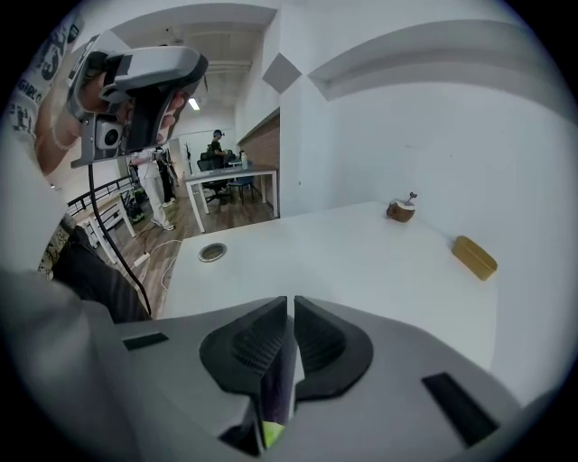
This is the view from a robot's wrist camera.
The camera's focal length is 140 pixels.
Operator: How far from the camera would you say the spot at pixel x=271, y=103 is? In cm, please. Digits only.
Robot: 128
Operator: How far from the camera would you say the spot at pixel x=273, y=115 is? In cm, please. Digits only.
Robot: 143
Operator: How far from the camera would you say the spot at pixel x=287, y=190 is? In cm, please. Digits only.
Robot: 122
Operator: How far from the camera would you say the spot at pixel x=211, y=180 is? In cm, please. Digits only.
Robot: 156
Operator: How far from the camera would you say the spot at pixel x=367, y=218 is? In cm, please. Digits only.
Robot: 46
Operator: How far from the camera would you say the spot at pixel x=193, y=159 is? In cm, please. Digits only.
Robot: 479
